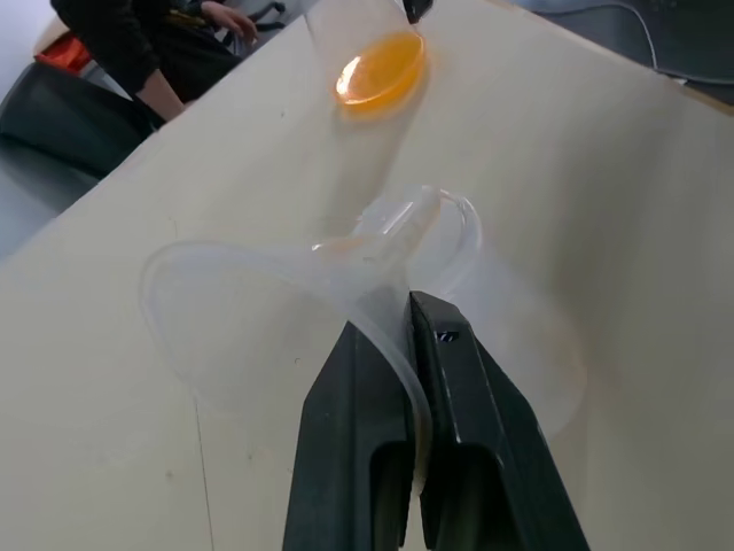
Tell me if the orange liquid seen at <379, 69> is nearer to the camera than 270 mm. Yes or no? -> no
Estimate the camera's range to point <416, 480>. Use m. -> Somewhere near 0.068 m.
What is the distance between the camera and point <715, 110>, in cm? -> That's 26.9 cm.
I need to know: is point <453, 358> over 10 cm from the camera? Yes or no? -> no
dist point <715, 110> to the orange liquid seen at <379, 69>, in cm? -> roughly 28.5 cm
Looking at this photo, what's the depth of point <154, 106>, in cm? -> About 98.7 cm from the camera.
